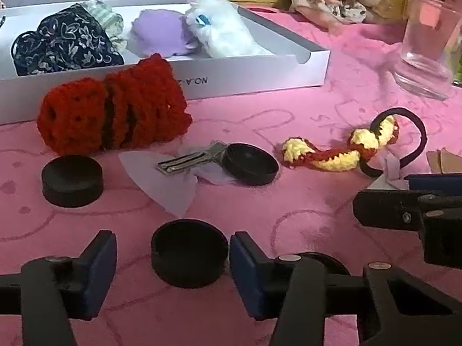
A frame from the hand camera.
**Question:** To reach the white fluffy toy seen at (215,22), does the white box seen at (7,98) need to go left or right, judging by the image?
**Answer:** right

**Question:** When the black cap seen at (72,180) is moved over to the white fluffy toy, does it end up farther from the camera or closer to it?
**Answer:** farther

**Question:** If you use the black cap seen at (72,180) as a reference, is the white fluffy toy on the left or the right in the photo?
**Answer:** right

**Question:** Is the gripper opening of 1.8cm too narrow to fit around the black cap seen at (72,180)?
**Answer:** Yes.

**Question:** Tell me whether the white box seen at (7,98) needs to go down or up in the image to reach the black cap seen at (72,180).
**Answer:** down

